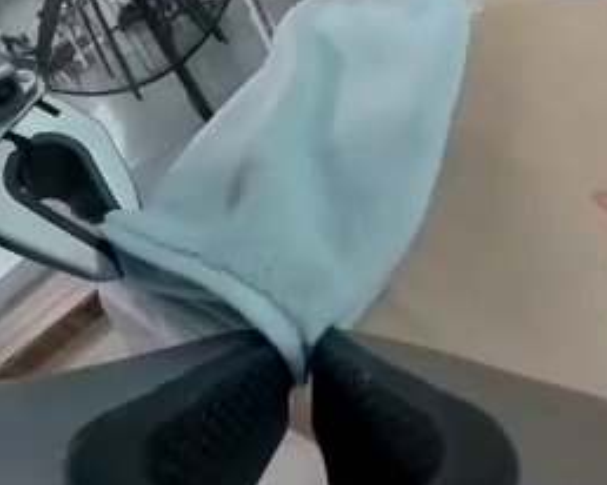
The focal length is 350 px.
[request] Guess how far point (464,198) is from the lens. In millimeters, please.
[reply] 160
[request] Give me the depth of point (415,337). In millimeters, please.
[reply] 133
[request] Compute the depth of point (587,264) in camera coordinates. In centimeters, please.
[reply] 11.9
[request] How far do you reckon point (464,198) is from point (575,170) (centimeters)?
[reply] 5.7
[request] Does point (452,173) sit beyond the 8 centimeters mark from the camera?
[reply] yes
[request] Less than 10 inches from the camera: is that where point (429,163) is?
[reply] yes
